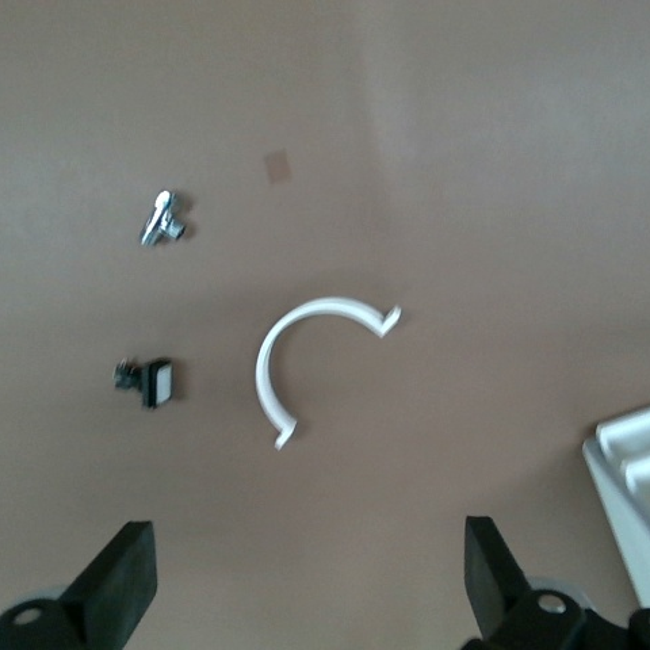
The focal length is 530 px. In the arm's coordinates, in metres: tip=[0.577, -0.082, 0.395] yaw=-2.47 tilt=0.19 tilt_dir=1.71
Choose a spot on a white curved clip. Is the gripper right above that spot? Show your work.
White curved clip: pixel (348, 308)
Where the gripper would land: (372, 295)
Offset right in the picture: about -0.023 m
Offset up in the picture: about -0.010 m
Picture right, in the arm's axes = (cos(yaw), sin(yaw)) = (cos(-2.47), sin(-2.47)) = (-0.783, -0.622)
Picture up, in the arm's axes = (-sin(yaw), cos(yaw)) = (0.622, -0.783)
Move = offset right * picture right + offset up * picture up = -0.023 * (-0.783, -0.622) + (-0.010) * (0.622, -0.783) = (0.012, 0.022) m
New position = tip + move = (0.577, -0.082) + (0.012, 0.022) = (0.589, -0.060) m
Distance to move = sqrt(0.012^2 + 0.022^2) = 0.025 m
Lined up (within 0.02 m)? 0.025 >= 0.02, so no
